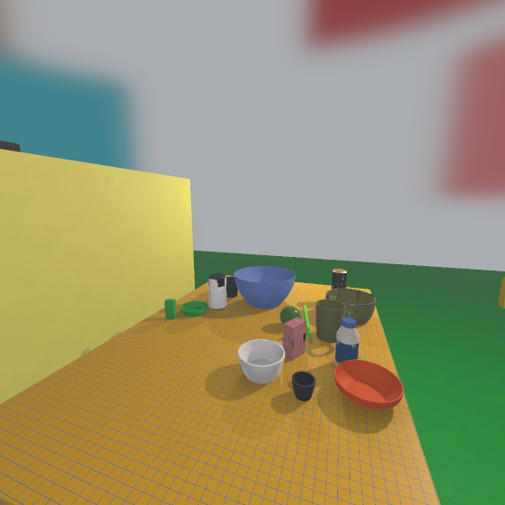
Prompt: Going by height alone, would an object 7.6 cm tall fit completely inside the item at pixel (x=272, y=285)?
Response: yep

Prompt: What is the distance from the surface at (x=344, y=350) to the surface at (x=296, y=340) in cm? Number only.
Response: 11.4

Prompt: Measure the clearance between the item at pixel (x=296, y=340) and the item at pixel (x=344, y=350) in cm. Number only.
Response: 7.7

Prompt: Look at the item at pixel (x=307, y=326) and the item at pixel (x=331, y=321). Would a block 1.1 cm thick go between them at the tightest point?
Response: yep

